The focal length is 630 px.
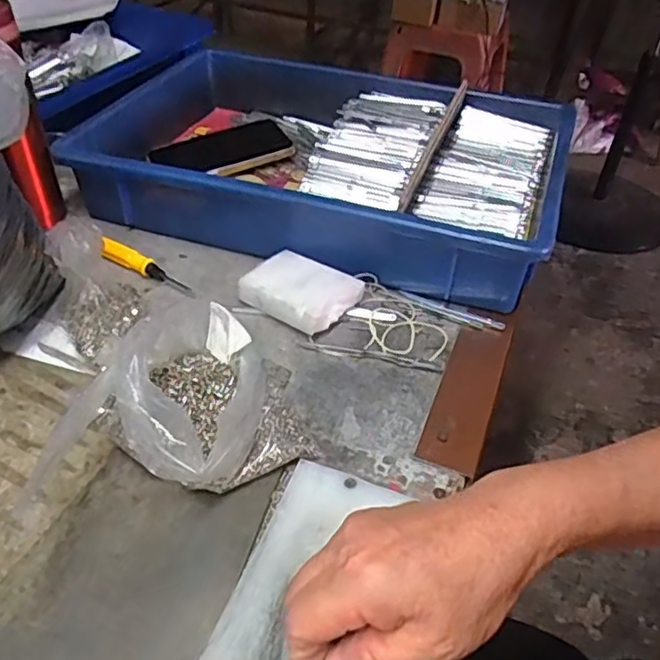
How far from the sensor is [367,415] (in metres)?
0.425

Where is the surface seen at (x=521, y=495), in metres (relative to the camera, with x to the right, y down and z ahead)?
(0.082, 0.071, 0.268)

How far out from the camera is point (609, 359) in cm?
135.9

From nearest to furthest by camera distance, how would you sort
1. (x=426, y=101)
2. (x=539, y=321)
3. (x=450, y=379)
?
(x=450, y=379) < (x=426, y=101) < (x=539, y=321)

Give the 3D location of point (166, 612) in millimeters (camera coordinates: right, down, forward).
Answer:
(-84, 146, 323)

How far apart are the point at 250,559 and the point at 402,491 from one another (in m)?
0.098

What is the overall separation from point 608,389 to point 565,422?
0.500 ft

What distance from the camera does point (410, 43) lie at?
156.5 cm

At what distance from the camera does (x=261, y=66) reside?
708mm

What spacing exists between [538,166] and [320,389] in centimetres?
31.5

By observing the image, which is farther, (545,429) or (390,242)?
(545,429)

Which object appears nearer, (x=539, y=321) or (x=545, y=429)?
(x=545, y=429)

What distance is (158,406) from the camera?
35.9 cm

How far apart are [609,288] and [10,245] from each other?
1.440m

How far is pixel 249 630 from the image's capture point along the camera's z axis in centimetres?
31.0

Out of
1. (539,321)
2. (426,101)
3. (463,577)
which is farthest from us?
(539,321)

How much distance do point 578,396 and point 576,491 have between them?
1054 mm

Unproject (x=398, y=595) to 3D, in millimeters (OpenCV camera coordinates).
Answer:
(26, 101, 238)

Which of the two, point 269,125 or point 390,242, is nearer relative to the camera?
point 390,242

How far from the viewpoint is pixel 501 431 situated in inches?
45.00

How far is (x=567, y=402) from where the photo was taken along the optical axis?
1246mm

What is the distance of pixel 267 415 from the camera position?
1.310ft

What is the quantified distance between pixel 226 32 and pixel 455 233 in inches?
86.69
